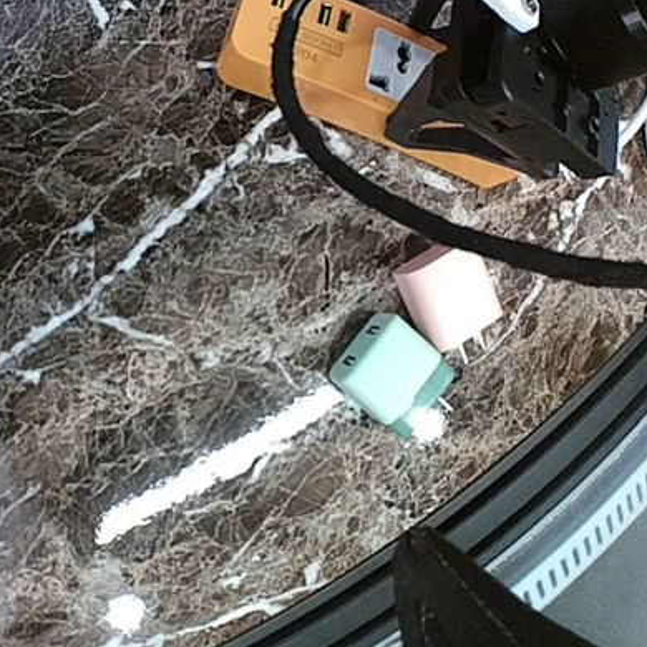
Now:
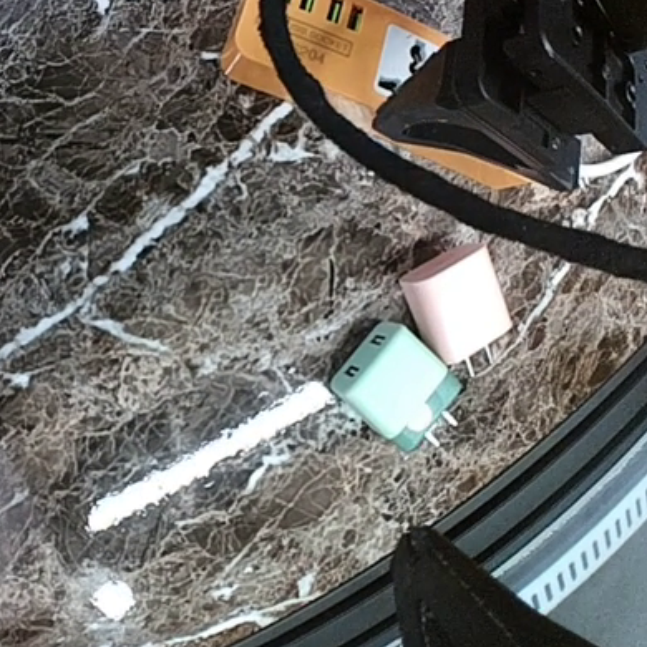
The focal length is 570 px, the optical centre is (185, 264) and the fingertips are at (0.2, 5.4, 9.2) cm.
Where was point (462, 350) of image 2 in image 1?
[455, 338]
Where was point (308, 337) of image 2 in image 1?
[306, 329]
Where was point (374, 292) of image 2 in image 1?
[368, 285]
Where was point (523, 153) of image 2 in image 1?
[509, 148]
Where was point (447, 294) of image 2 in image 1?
[439, 285]
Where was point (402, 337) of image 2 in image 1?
[396, 327]
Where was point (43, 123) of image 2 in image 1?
[50, 132]
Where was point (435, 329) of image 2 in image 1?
[428, 318]
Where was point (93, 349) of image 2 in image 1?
[101, 345]
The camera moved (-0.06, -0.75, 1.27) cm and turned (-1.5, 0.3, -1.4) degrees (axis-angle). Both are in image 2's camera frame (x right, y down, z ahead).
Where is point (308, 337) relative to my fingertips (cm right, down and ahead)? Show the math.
Same point in image 1: (306, 329)
Lens distortion: small
Without the rotation = (306, 329) rotated by (1.5, -0.3, 1.4) degrees = (301, 317)
Disparity in y = 317 − 337 = -20 px
Pixels from centre = 317 − 264 = 53 px
Depth = (focal length × move down − pixels from centre × move ahead) / disparity = (570 × (-0.75) − 53 × 1.27) / (-20) = (-427.5 − 67.31) / (-20) = -494.81 / (-20) = 24.7 cm
Right of the camera ≈ 5.5 cm
Down from the camera ≈ 3.3 cm
From the fingertips = (right, down, depth) − fingertips = (5.5, 3.3, 24.7) − (0.2, 5.4, 9.2) = (5.3, -2.1, 15.5) cm
Between the fingers? no
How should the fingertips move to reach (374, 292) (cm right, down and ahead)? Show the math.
Same point in image 1: (368, 285)
Lens distortion: small
Without the rotation = (368, 285) rotated by (1.5, -0.3, 1.4) degrees = (364, 274)
Disparity in y = 274 − 292 = -18 px
Pixels from centre = 274 − 264 = 10 px
Depth = (focal length × move down − pixels from centre × move ahead) / disparity = (570 × (-0.75) − 10 × 1.27) / (-18) = (-427.5 − 12.7) / (-18) = -440.2 / (-18) = 24.5 cm
Right of the camera ≈ 8.4 cm
Down from the camera ≈ 1.3 cm
From the fingertips = (right, down, depth) − fingertips = (8.4, 1.3, 24.5) − (0.2, 5.4, 9.2) = (8.2, -4.1, 15.3) cm
Between the fingers? no
